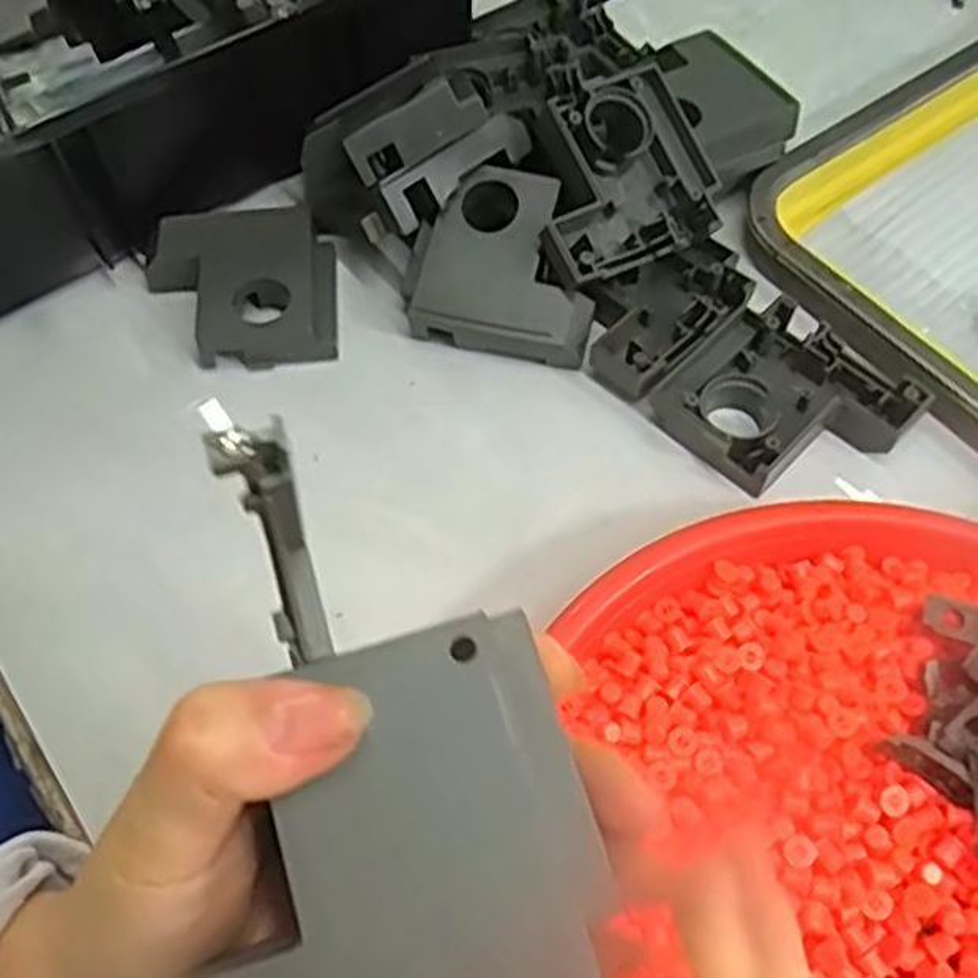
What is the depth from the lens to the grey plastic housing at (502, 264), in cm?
40.8
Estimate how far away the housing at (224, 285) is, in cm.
42.4
